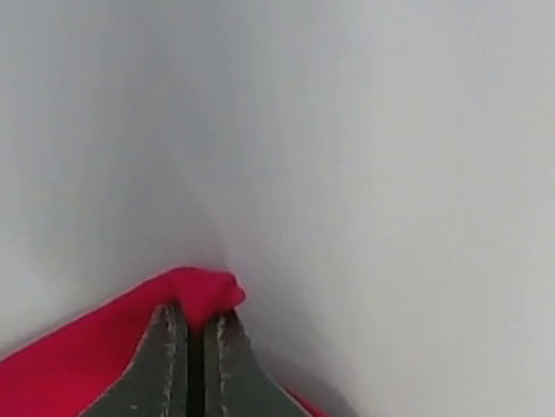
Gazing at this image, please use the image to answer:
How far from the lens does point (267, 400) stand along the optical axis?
9.5 centimetres

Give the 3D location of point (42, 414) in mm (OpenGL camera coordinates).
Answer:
(-49, -43, -153)

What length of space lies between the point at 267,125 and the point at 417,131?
27mm

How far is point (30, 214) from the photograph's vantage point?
14.3 centimetres

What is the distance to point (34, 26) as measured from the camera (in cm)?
13.6

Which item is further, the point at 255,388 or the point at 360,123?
the point at 360,123

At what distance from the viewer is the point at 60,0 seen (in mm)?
135

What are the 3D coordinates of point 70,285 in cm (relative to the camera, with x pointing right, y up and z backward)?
(-4.0, -1.5, -14.7)

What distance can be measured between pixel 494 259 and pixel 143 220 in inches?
2.60

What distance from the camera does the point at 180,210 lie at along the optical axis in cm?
14.4

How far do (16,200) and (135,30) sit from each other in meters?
0.038

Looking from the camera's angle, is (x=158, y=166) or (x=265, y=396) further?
(x=158, y=166)

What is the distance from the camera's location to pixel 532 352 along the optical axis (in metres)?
0.154

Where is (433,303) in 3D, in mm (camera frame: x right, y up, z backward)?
(30, -18, -151)

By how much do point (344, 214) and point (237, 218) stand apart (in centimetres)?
2.0

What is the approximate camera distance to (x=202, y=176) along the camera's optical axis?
14.3 centimetres

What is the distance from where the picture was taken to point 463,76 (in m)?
0.141

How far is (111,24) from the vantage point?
0.136 meters

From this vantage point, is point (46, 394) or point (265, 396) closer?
point (265, 396)
